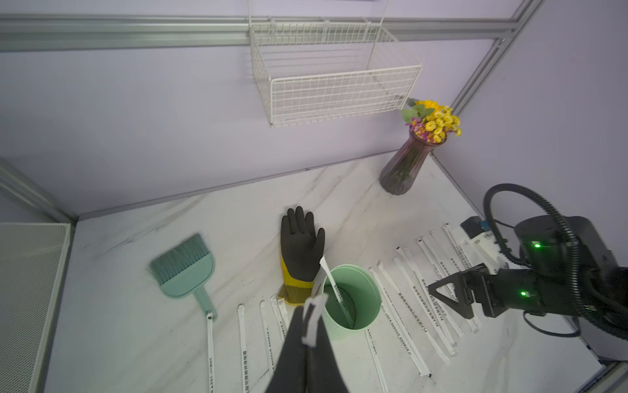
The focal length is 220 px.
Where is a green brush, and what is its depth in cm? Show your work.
Location: (182, 269)
Opposite edges: (172, 248), (215, 320)
Span in pixels = √((215 − 172)² + (320 − 248)²) = 84 px
Physical span ≈ 18.9 cm
Depth = focal length × physical span / span in pixels = 220 × 18.9 / 84 = 49.5 cm
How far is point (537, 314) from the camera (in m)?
0.326
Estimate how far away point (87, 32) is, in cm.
32.0
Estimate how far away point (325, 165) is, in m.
0.754
